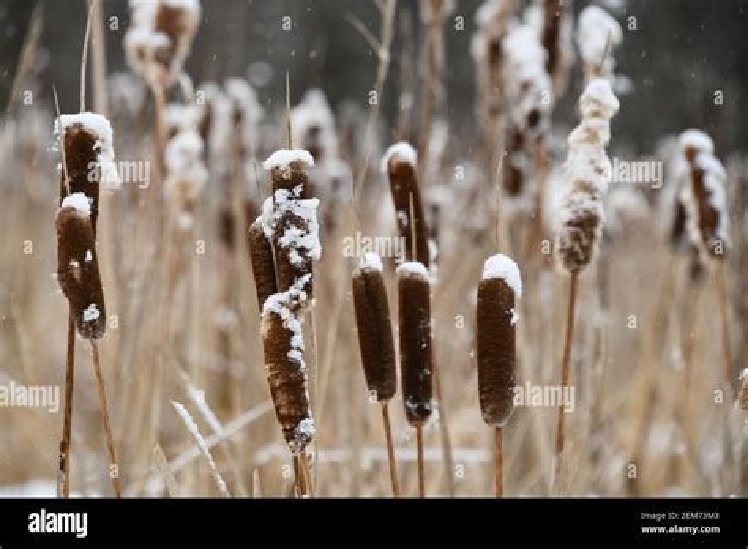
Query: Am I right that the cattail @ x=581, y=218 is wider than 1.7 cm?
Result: Yep
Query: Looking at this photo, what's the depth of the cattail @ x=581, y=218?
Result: 128 cm
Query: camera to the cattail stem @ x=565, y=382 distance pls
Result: 130 cm
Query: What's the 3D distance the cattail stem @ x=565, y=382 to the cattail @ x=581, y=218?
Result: 14 cm
